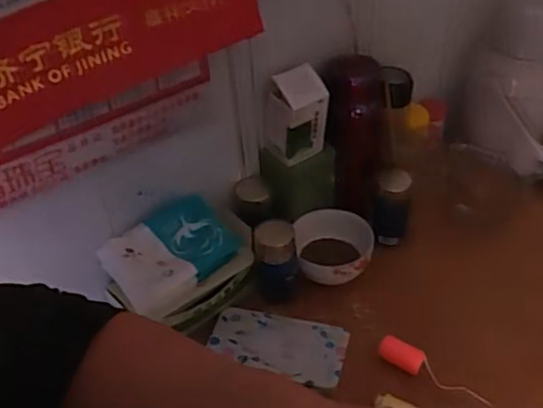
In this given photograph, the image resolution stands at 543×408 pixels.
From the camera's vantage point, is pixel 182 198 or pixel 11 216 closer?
pixel 11 216

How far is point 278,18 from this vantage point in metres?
1.058

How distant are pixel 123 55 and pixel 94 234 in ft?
0.699

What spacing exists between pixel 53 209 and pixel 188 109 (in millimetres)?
176

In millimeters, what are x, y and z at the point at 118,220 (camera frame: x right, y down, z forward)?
(-169, 20, 711)

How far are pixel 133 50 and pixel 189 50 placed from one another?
0.059 metres

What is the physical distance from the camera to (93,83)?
0.588 m

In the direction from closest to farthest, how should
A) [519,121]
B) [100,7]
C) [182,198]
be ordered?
[100,7], [182,198], [519,121]

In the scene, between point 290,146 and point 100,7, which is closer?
point 100,7

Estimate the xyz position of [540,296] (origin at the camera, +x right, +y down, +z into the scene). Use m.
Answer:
(0.359, 0.123, 0.781)

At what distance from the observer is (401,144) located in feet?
2.841

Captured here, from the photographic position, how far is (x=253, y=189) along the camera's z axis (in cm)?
79.2

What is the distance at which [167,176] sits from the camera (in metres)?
0.729

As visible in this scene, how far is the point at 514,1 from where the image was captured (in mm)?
874

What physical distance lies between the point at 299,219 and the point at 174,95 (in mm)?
271

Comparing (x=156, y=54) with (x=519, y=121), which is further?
(x=519, y=121)

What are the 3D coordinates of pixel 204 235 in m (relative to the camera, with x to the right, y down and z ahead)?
(-0.076, 0.038, 0.722)

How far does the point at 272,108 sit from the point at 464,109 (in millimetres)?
341

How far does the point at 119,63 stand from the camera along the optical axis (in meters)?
0.589

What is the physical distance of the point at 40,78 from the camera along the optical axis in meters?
0.549

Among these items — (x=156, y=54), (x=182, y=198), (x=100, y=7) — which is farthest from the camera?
(x=182, y=198)

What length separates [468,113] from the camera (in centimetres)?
92.6

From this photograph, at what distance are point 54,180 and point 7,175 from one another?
51 millimetres
